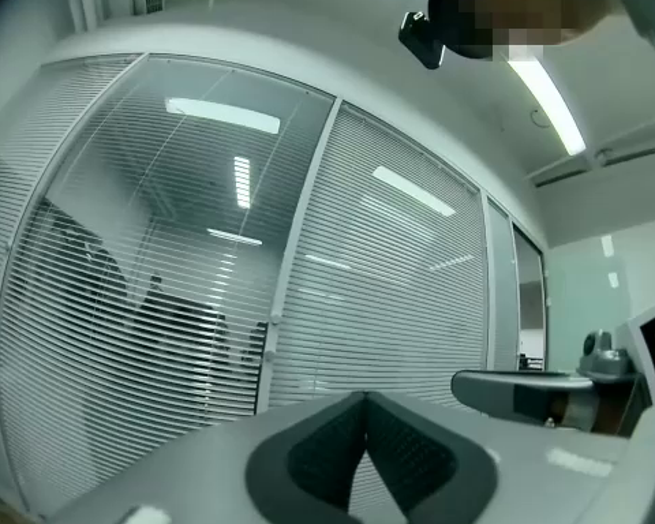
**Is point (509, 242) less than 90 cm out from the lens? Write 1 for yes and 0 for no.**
0

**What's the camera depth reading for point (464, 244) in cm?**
approx. 99.1 cm

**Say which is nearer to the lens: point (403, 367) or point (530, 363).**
point (403, 367)

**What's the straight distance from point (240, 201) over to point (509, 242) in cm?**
approx. 175.9 cm

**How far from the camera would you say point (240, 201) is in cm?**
approx. 66.7 cm

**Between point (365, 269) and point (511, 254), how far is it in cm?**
approx. 130.9 cm

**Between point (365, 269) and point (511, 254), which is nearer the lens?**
point (365, 269)

